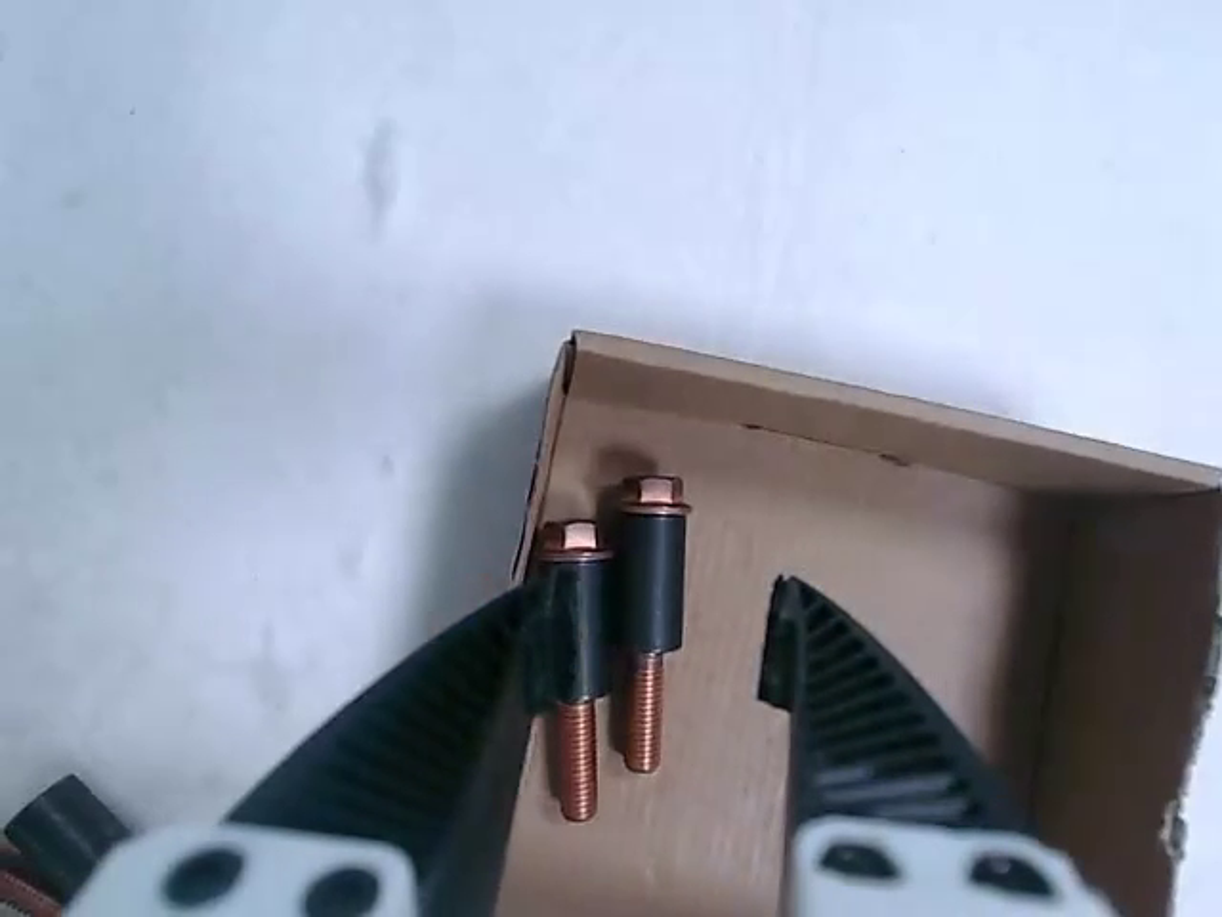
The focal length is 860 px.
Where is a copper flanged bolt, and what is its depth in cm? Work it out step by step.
Location: (655, 511)
Edges: (645, 772), (656, 477)
Size in the image = √((656 − 645)² + (772 − 477)²) = 295 px
Real size ≈ 7.1 cm
Distance from the camera = focal length × real size / size in the image = 860 × 7.1 / 295 = 20.7 cm
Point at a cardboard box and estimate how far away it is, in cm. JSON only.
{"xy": [1033, 568], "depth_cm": 22.7}
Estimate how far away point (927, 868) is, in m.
0.07
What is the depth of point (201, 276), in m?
0.21
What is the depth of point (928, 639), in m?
0.22
